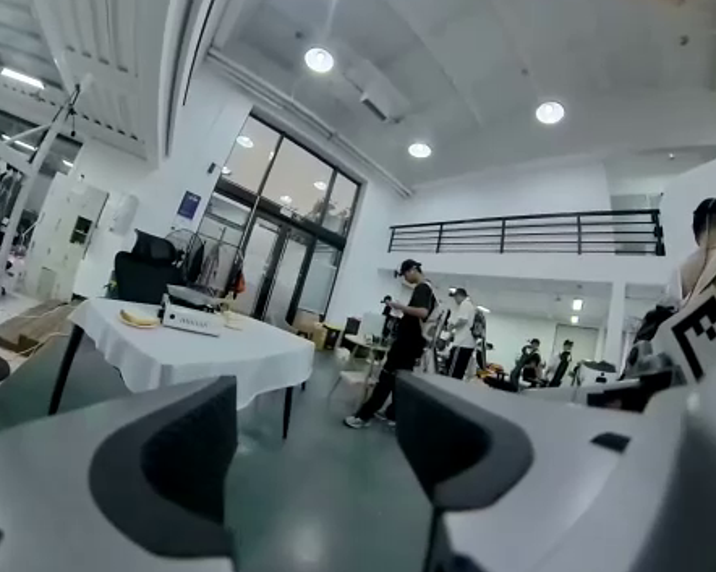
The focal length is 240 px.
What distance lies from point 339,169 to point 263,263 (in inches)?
126.78

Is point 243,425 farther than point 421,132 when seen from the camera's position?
No

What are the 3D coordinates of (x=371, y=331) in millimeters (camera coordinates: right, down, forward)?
(150, 485, 2626)

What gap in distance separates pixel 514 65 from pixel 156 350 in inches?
229.84

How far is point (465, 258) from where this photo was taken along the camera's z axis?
5.21 m

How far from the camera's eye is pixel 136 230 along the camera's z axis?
0.95 m

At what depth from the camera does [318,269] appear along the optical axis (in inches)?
228.39

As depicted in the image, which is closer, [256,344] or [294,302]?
[256,344]

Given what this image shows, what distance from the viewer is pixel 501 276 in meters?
4.61

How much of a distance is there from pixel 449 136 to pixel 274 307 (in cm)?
566.2

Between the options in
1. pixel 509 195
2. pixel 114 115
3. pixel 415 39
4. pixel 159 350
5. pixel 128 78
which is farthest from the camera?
pixel 509 195

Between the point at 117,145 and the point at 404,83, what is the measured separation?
542.6 centimetres

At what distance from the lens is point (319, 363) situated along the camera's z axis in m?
3.99

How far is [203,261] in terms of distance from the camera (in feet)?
11.67

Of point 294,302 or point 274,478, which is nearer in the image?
point 274,478

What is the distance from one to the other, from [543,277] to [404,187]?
414.6 centimetres

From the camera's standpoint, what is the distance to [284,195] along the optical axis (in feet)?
16.15

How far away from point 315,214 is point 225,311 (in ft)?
15.39

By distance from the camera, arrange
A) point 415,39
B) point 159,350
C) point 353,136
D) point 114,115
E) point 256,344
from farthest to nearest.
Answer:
point 353,136, point 415,39, point 114,115, point 256,344, point 159,350

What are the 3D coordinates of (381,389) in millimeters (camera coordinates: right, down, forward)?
(223, 932, 2164)

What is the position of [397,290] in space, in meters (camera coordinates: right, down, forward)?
(1.208, 0.155, 7.500)

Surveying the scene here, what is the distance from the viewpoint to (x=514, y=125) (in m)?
4.29

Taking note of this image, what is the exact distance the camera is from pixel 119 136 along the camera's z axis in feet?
7.51
